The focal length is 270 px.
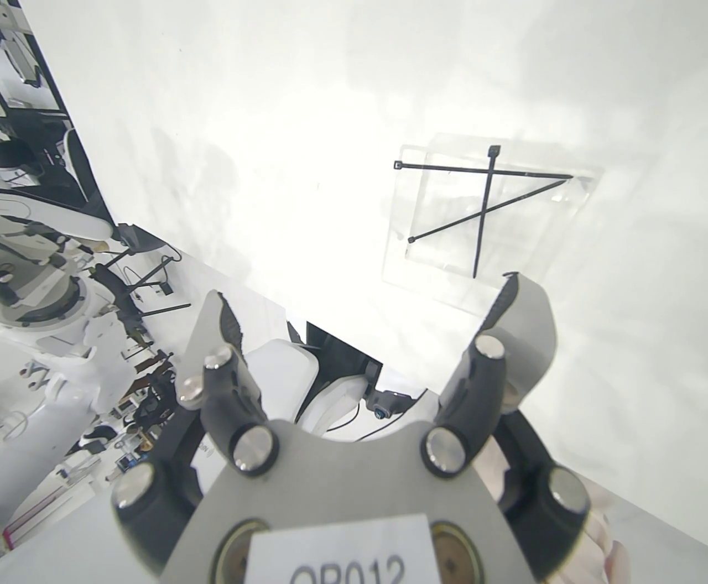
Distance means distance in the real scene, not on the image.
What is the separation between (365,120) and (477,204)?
10.1cm

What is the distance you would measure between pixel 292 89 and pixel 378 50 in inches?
3.11

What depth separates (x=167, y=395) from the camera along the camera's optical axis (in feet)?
11.72

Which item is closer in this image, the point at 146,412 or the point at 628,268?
the point at 628,268

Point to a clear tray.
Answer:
(525,243)

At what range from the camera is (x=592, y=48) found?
117mm

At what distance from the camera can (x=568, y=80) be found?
0.12 m

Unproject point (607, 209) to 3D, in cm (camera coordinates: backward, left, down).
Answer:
(-13.8, -13.7, -3.8)

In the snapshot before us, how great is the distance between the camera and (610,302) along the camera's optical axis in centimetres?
15.4

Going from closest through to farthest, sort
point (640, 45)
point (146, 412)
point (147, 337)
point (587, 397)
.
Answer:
point (640, 45) < point (587, 397) < point (146, 412) < point (147, 337)

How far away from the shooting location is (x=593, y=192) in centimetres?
13.8

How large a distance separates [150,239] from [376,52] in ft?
6.51

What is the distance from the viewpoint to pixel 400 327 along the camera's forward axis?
25.1 centimetres

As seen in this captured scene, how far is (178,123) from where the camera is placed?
293mm

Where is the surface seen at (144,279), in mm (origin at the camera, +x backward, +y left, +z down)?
(-2277, 1996, 9)

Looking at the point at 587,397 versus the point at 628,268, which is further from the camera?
the point at 587,397

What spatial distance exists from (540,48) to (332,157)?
14.2cm

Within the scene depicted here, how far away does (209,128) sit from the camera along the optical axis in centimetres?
27.0
